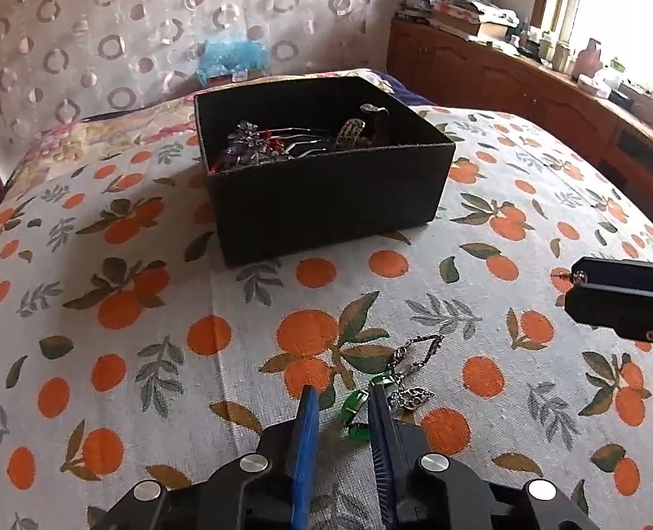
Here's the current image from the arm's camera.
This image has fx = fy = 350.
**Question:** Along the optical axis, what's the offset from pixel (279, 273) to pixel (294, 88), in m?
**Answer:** 0.060

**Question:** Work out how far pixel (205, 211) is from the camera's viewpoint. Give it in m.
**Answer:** 0.213

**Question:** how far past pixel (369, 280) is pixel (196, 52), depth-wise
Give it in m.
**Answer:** 1.411

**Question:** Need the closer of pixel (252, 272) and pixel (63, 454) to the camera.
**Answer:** pixel (63, 454)

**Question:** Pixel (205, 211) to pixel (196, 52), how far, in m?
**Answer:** 1.906

